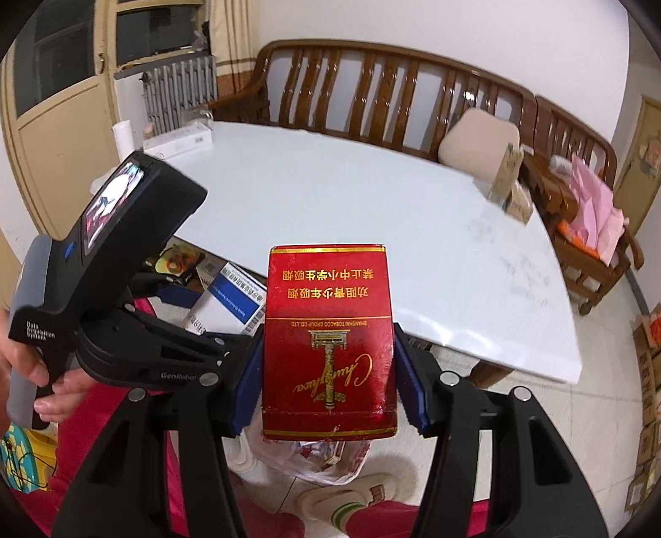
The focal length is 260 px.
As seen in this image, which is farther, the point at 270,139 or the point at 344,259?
the point at 270,139

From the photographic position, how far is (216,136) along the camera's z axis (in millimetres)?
627

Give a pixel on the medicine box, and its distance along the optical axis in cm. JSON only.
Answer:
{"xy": [227, 301], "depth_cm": 20.4}

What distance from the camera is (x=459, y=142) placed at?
40.30 inches

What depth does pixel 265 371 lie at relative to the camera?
0.09 m

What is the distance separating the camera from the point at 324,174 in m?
0.47

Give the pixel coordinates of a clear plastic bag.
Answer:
(317, 458)

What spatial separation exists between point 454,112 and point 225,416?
1.56 metres

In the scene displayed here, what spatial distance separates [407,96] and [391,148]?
0.33 m

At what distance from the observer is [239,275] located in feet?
0.71

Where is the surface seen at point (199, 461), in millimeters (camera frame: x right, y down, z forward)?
(-30, 44, 42)

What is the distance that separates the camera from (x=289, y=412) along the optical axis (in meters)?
0.09

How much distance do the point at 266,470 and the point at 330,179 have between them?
2.356ft

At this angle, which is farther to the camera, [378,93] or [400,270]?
[378,93]

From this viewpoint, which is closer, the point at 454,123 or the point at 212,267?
the point at 212,267

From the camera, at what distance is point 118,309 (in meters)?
0.10

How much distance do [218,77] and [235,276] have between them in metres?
1.54

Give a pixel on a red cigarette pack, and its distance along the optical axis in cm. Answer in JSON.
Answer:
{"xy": [329, 341], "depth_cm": 9.8}

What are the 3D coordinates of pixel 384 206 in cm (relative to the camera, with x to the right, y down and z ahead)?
(8.8, -10.1, 40.9)

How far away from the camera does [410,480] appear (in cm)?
50.8
